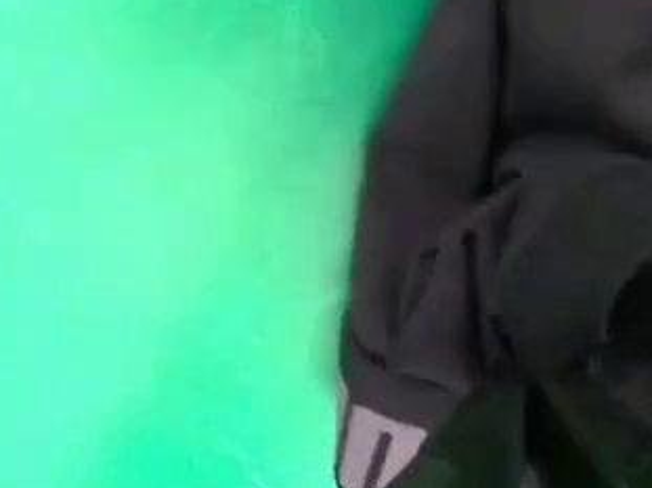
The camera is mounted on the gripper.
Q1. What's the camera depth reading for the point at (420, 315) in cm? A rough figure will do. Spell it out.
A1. Twelve centimetres

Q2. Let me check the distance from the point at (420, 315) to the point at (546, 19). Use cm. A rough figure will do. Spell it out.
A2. Five centimetres

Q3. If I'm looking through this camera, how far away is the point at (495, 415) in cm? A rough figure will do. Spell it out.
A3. Eight centimetres

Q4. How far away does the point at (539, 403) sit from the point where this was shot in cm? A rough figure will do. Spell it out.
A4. Nine centimetres

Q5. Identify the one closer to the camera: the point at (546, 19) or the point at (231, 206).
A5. The point at (546, 19)

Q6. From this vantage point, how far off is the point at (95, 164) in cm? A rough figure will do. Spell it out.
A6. Thirteen centimetres

